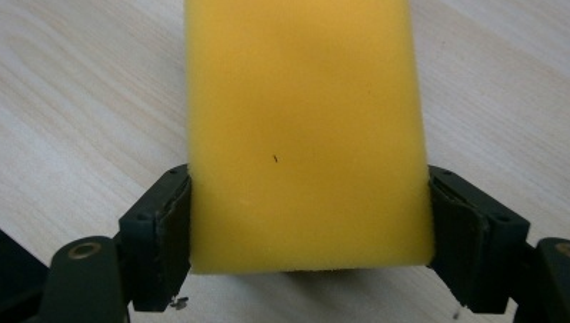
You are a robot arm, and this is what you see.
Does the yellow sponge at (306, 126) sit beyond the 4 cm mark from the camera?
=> yes
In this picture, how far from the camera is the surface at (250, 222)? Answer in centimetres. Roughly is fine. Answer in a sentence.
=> It's about 8 cm away.
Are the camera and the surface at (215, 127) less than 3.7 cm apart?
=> no
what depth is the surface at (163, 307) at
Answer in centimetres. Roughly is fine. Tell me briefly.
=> Approximately 7 cm.
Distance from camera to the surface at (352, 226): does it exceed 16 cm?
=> no
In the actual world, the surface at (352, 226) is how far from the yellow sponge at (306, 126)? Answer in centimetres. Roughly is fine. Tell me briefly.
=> Just about 3 cm.
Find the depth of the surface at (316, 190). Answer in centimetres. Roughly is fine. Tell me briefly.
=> Maybe 8 cm.
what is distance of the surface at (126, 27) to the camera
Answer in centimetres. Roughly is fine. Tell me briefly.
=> 14 cm, roughly.
